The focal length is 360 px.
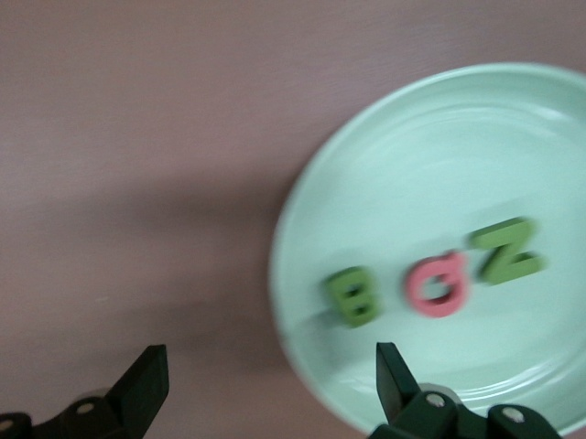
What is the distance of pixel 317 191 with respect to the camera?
0.172 m

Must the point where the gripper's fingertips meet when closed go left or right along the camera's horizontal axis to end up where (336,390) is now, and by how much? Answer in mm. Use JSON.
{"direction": "right", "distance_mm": 33}

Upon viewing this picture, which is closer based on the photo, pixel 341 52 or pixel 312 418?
pixel 341 52

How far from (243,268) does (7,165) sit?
140mm

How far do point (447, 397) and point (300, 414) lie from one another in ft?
0.456

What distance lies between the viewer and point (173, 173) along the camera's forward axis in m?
0.190

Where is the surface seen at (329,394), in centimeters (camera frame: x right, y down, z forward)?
(1.8, 9.3, 18.8)

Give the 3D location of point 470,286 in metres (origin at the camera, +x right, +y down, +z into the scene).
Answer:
(0.095, 0.036, 0.192)

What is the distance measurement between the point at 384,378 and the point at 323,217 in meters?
0.082

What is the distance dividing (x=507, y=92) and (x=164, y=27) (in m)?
0.167

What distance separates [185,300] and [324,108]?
0.434 feet

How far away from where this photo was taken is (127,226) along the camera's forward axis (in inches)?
7.74

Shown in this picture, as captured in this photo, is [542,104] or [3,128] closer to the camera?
[542,104]

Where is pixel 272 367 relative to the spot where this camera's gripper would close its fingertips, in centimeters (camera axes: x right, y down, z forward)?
(-0.3, 2.8, 4.8)

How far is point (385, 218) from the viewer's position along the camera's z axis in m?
0.186

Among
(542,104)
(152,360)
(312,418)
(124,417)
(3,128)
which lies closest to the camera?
(124,417)

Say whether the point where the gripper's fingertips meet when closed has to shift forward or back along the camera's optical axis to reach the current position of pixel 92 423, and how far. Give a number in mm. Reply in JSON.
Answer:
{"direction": "back", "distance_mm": 68}

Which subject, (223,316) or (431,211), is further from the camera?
(223,316)

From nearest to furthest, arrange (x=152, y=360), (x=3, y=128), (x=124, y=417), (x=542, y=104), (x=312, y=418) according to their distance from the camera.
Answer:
1. (x=124, y=417)
2. (x=152, y=360)
3. (x=542, y=104)
4. (x=3, y=128)
5. (x=312, y=418)

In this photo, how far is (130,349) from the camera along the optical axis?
21.3 centimetres

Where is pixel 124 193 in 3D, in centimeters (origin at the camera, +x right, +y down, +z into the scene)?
(-9.3, -1.5, 19.3)

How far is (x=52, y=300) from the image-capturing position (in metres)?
0.208

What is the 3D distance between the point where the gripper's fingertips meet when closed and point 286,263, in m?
0.041

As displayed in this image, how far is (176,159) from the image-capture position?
7.41 inches

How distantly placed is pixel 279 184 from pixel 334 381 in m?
0.112

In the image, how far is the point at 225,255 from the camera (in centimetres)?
19.8

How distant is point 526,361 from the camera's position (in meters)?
0.198
